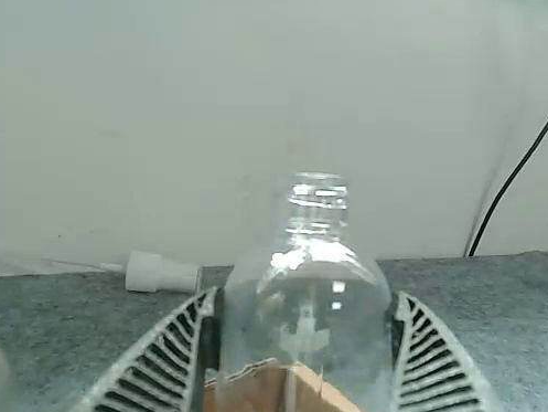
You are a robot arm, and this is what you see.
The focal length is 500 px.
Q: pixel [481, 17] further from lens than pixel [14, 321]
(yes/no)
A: yes
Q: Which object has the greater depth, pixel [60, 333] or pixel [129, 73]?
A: pixel [129, 73]
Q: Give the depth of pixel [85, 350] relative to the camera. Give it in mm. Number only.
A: 231
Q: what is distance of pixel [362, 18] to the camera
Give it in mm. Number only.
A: 315
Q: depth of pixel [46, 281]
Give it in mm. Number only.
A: 291
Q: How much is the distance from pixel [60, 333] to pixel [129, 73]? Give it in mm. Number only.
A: 142
